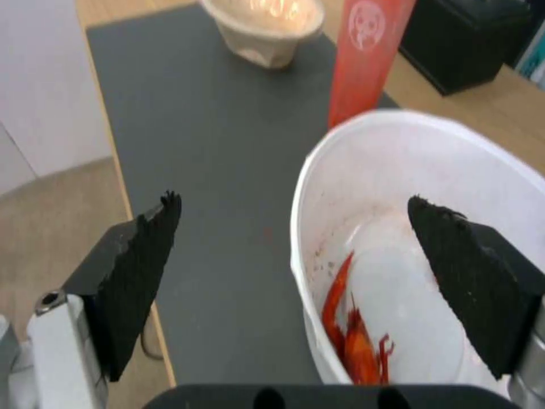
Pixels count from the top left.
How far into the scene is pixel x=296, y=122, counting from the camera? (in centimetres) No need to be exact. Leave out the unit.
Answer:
40
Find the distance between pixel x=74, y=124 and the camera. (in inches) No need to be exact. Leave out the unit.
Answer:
48
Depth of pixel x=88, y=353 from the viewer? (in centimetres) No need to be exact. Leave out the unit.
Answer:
7
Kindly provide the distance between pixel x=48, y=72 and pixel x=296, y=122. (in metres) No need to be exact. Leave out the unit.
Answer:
1.17
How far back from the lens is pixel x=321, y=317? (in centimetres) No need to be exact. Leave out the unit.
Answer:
26
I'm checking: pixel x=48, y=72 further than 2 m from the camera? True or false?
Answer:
false
